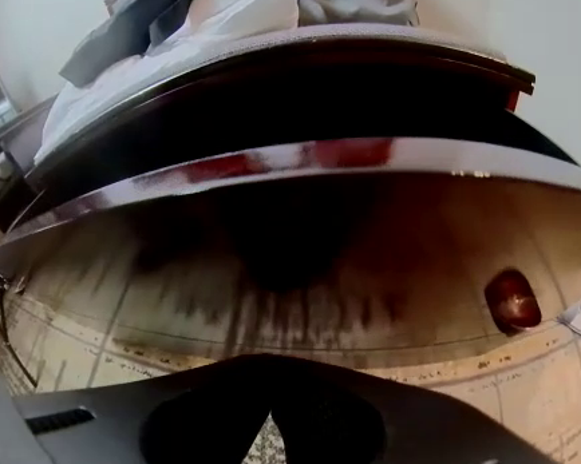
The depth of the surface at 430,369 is 12 in.
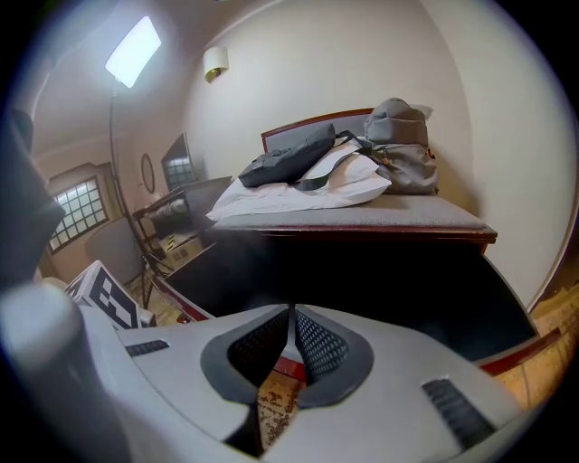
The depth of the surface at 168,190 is 48 in.
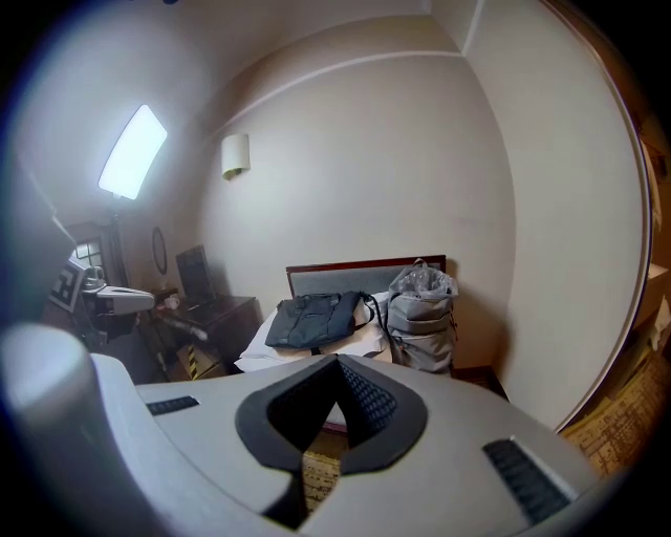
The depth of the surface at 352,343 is 23 in.
